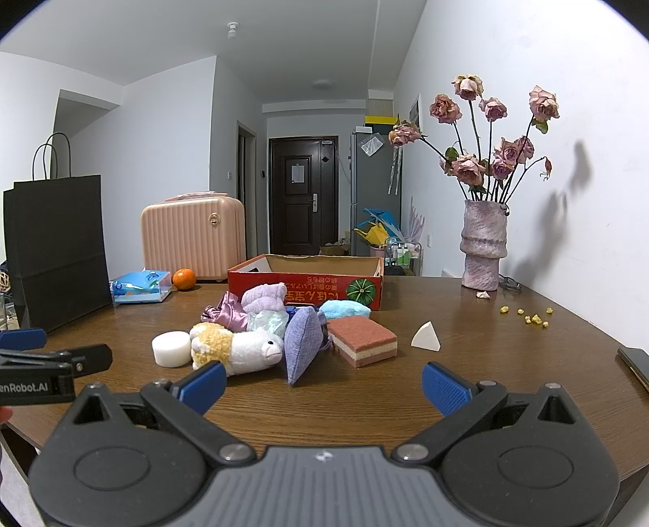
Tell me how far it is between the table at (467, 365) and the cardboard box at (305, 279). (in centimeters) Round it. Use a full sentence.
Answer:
The direct distance between the table at (467, 365) and the cardboard box at (305, 279) works out to 35 centimeters.
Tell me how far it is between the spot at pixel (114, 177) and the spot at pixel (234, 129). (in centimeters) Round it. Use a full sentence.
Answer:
The direct distance between the spot at pixel (114, 177) and the spot at pixel (234, 129) works out to 164 centimeters.
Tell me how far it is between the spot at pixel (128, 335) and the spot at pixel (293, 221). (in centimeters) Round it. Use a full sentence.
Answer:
The direct distance between the spot at pixel (128, 335) and the spot at pixel (293, 221) works out to 484 centimeters.
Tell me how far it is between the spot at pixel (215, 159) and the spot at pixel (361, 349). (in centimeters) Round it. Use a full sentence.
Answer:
The direct distance between the spot at pixel (215, 159) and the spot at pixel (361, 349) works out to 319 centimeters.
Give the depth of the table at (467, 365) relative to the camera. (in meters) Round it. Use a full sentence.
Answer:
The table at (467, 365) sits 0.39 meters from the camera.
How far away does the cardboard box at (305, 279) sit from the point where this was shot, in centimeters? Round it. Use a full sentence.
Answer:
In camera coordinates, the cardboard box at (305, 279) has a depth of 61 centimeters.
